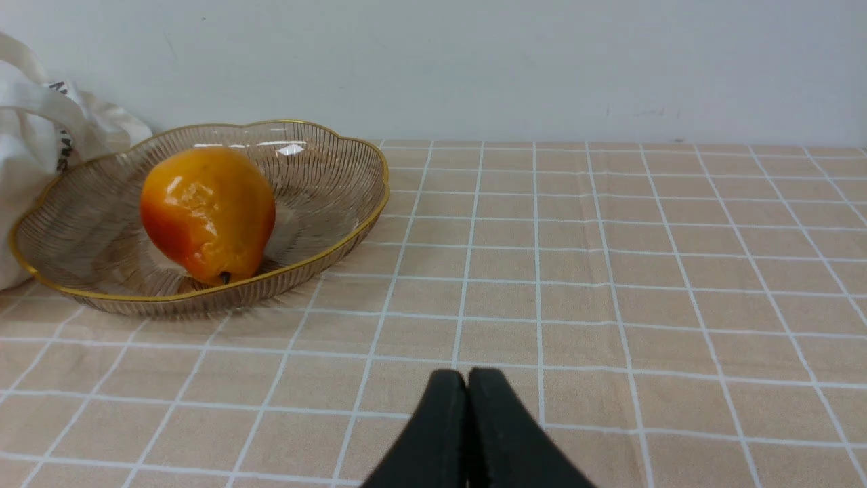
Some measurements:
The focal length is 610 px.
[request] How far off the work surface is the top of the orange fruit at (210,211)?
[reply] ~8.1 centimeters.
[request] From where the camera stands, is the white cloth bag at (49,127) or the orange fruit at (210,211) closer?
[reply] The orange fruit.
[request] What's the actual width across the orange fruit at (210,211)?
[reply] ~8.4 centimeters.
